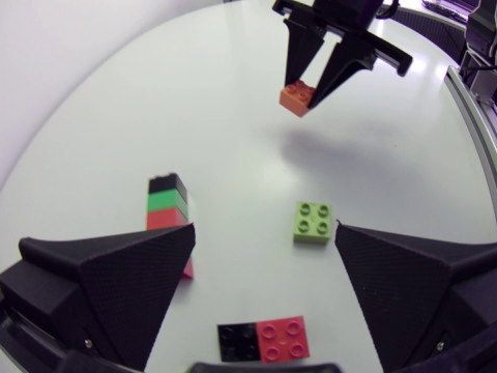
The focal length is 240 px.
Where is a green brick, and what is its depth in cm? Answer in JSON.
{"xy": [312, 231], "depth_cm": 18.7}
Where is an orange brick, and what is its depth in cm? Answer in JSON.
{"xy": [296, 92], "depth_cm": 23.4}
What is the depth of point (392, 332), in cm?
5.4
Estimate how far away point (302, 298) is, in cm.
17.1
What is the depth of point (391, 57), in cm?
17.3
